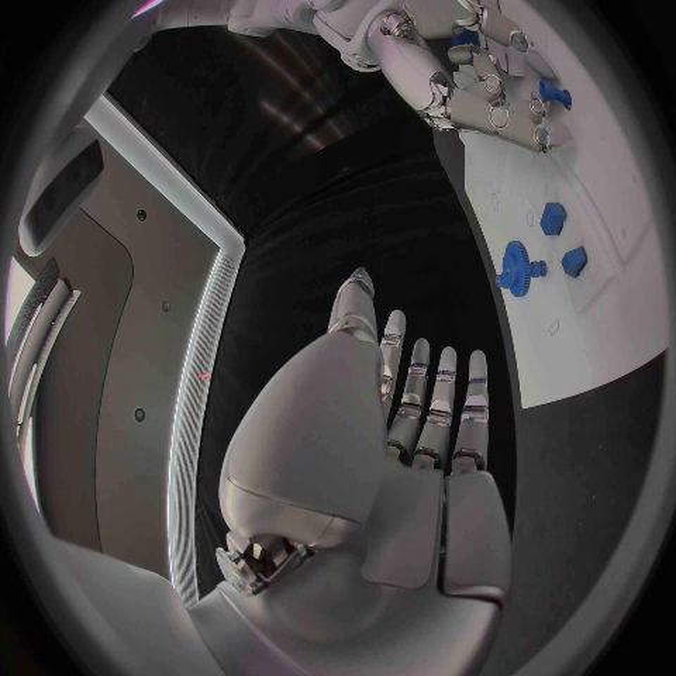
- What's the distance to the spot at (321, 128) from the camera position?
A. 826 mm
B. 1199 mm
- A
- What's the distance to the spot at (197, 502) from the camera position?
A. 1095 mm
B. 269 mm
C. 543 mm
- A
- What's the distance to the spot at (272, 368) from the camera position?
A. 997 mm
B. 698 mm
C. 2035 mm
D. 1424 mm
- A
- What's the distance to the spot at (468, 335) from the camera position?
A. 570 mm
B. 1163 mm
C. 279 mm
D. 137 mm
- A
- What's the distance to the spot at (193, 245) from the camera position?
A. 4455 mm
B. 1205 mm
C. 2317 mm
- B
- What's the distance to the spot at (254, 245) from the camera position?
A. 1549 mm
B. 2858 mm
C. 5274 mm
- A
